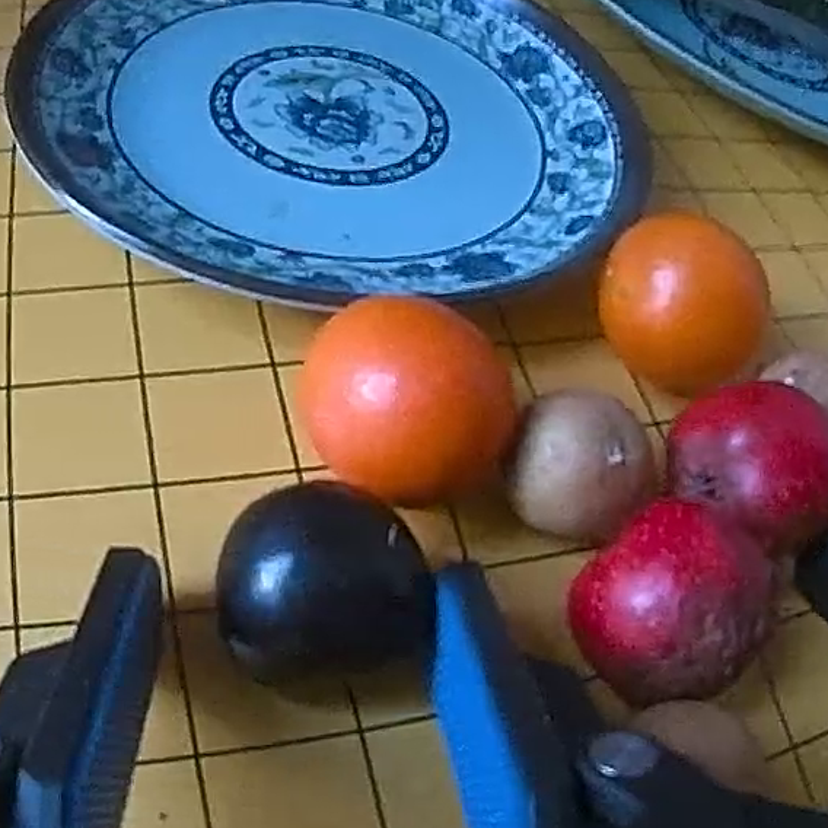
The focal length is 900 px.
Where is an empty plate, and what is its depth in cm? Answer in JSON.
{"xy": [91, 175], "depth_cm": 17.4}
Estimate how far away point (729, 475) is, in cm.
12.7
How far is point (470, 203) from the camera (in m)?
0.189
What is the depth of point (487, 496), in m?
0.147
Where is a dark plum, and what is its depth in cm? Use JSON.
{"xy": [324, 598], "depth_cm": 10.7}
